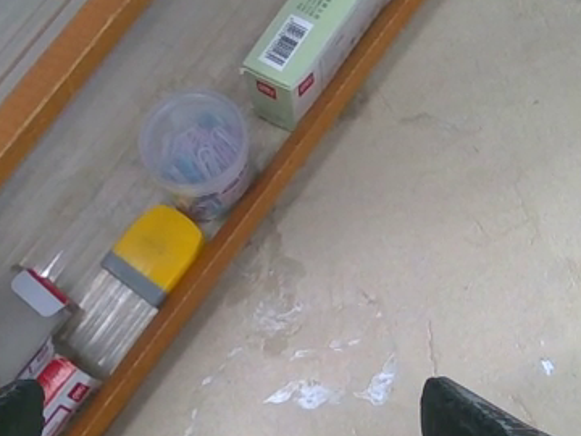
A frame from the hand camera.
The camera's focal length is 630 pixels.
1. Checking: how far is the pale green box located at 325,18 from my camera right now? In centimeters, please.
35.8
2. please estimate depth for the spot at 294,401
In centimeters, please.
33.8
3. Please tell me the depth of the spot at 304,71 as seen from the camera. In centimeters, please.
35.0
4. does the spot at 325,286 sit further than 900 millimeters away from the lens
no
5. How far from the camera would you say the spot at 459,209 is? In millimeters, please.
367
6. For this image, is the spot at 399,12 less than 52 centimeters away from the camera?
yes
